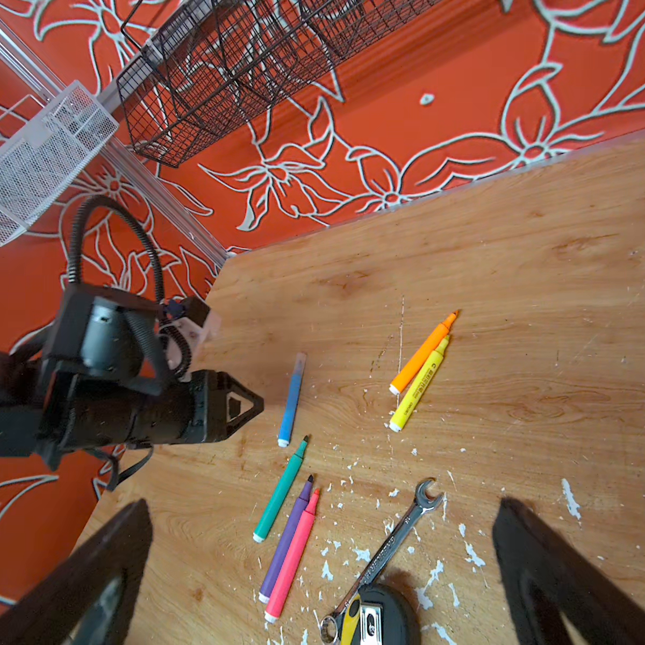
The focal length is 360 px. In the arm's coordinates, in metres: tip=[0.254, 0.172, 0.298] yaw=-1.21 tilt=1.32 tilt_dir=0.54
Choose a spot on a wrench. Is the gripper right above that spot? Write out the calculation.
Wrench: pixel (426, 504)
Spot straight below the gripper: (542, 632)
Offset right in the image ~ -0.064 m
Offset up in the image ~ 0.093 m
Image right, in the arm's axes = (cos(yaw), sin(yaw)) = (cos(-1.21), sin(-1.21)) = (0.353, -0.936)
Image up, in the arm's axes = (-sin(yaw), cos(yaw)) = (0.936, 0.353)
Move = offset right * image right + offset up * image up = -0.064 * (0.353, -0.936) + 0.093 * (0.936, 0.353) = (0.064, 0.093) m
Target = tip + move = (0.254, 0.172) + (0.064, 0.093) = (0.318, 0.265) m
Distance to move = sqrt(0.064**2 + 0.093**2) = 0.113 m
Lined up (within 0.02 m)? 0.113 >= 0.02, so no
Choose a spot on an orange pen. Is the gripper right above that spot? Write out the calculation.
Orange pen: pixel (401, 381)
Spot straight below the gripper: (542, 632)
Offset right in the image ~ -0.063 m
Offset up in the image ~ 0.218 m
Image right, in the arm's axes = (cos(yaw), sin(yaw)) = (cos(-1.21), sin(-1.21)) = (0.353, -0.936)
Image up, in the arm's axes = (-sin(yaw), cos(yaw)) = (0.936, 0.353)
Move = offset right * image right + offset up * image up = -0.063 * (0.353, -0.936) + 0.218 * (0.936, 0.353) = (0.182, 0.136) m
Target = tip + move = (0.254, 0.172) + (0.182, 0.136) = (0.436, 0.308) m
Distance to move = sqrt(0.182**2 + 0.136**2) = 0.227 m
Lined up (within 0.02 m)? 0.227 >= 0.02, so no
